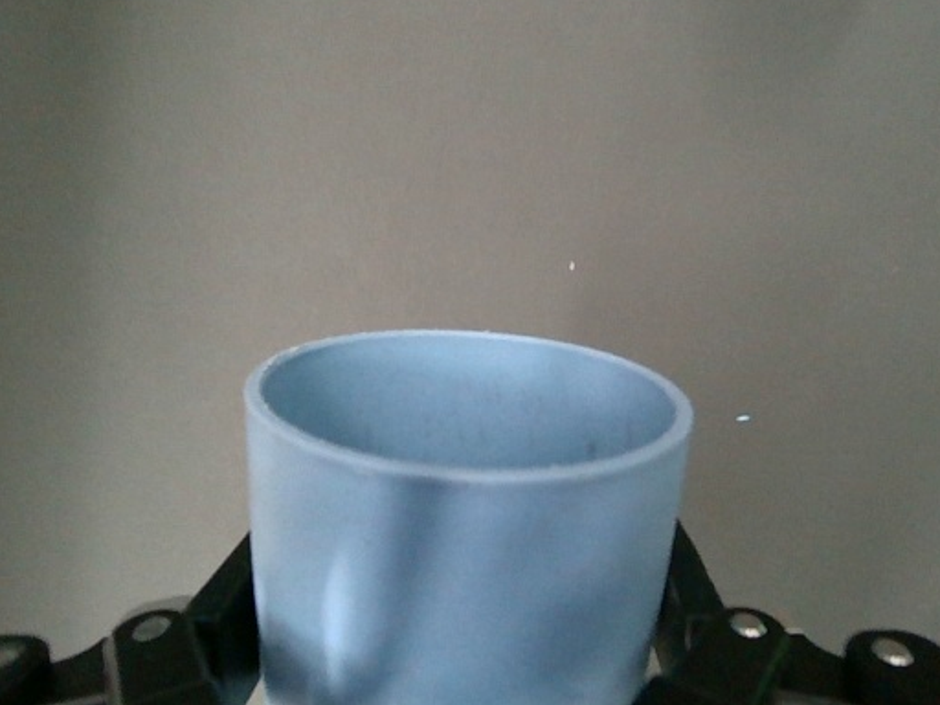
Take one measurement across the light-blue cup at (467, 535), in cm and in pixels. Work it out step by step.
Real size ≈ 7.0 cm
Edge pixels: (252, 535), (671, 535)
Apparent size = 671 − 252 = 419 px
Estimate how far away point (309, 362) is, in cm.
15.0
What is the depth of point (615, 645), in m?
0.11
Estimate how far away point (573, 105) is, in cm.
40.7
